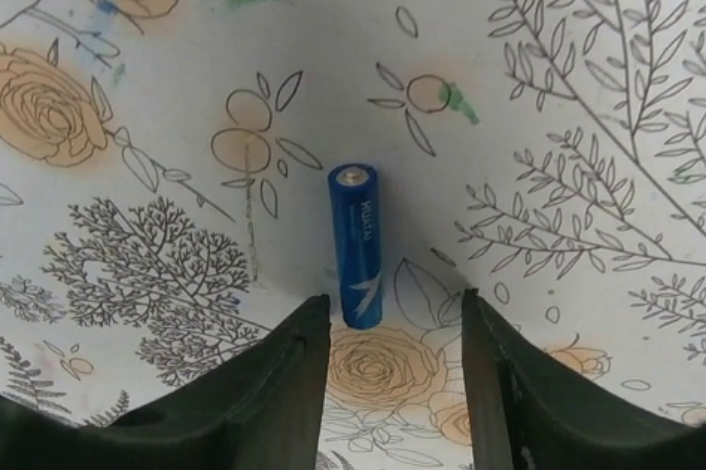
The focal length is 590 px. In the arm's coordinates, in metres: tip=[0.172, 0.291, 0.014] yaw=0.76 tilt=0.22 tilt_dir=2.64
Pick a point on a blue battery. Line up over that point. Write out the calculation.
Blue battery: pixel (356, 244)
Spot straight below the gripper: (396, 301)
Gap right in the image ~ -0.007 m
Gap up in the image ~ 0.025 m
Image right, in the arm's axes = (cos(yaw), sin(yaw)) = (cos(0.76), sin(0.76)) = (0.725, 0.689)
Image up, in the arm's axes = (-sin(yaw), cos(yaw)) = (-0.689, 0.725)
Move = gap right * image right + gap up * image up = -0.007 * (0.725, 0.689) + 0.025 * (-0.689, 0.725) = (-0.022, 0.013) m
Goal = tip + move = (0.172, 0.291) + (-0.022, 0.013) = (0.150, 0.304) m
Distance to move = sqrt((-0.022)**2 + 0.013**2) = 0.026 m
Lined up before the move (within 0.02 m)? 0.026 >= 0.02, so no
